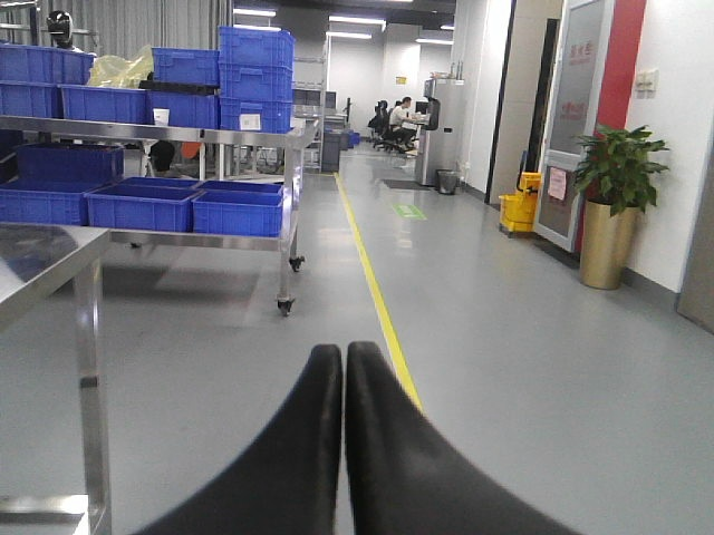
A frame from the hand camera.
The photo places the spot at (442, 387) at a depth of 6.6 ft.
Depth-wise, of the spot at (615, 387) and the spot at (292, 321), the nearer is the spot at (615, 387).
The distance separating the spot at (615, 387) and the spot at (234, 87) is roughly 6.1 ft.
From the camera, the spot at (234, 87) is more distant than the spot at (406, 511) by 6.9 ft.
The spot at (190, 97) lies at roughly 7.1 ft from the camera.
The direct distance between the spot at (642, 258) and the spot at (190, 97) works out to 8.7 ft.
